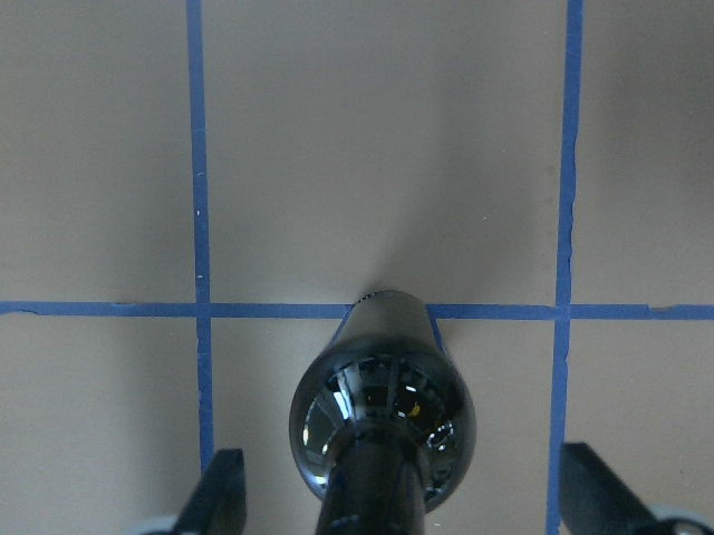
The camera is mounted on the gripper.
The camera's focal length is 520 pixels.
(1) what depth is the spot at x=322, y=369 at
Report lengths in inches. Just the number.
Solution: 7.7
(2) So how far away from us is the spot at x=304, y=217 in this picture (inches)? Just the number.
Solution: 13.7
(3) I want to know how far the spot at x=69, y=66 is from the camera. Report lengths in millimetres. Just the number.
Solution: 351
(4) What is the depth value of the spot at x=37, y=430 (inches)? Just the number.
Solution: 14.8
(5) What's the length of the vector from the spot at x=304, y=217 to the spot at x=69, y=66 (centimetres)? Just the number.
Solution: 19.2
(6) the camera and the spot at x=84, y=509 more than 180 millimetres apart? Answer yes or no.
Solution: yes
